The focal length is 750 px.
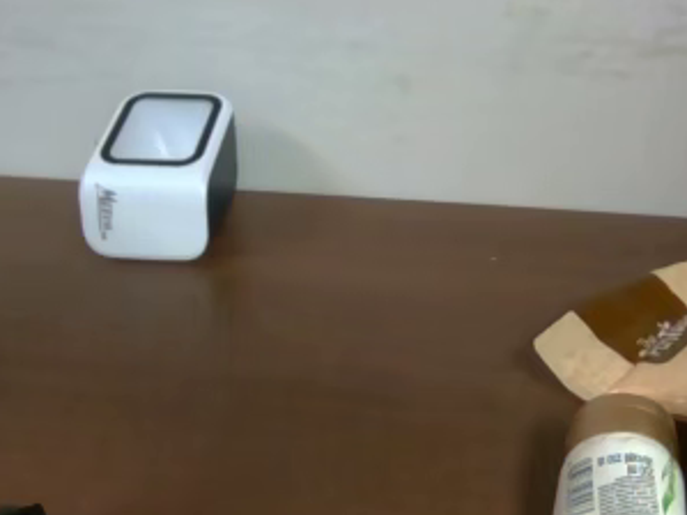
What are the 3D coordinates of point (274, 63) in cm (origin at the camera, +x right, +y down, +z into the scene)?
(-5.3, -15.4, 60.4)

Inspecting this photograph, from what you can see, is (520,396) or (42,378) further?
(42,378)

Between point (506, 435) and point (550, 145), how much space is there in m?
0.300

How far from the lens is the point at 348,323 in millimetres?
466

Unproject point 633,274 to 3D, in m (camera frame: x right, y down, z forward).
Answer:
(0.206, 0.012, 0.512)

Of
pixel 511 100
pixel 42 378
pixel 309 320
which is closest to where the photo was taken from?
pixel 42 378

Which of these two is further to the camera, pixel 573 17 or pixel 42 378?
pixel 573 17

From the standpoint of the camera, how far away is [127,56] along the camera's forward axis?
0.625 m

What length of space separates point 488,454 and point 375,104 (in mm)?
334

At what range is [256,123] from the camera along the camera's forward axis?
631mm

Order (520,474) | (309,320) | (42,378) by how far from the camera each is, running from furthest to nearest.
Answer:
(309,320)
(42,378)
(520,474)

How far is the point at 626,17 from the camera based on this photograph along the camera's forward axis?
535mm

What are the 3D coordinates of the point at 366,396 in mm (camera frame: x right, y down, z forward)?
(13, 75, 399)

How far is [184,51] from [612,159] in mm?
354

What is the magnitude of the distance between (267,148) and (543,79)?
23.3 cm

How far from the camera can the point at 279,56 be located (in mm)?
601

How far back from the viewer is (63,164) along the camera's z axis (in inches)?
26.92

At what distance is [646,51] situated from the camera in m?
0.543

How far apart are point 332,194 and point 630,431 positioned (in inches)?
15.38

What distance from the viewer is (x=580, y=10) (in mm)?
539

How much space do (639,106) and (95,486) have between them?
46.1 cm

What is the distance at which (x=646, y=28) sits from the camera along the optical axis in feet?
1.756
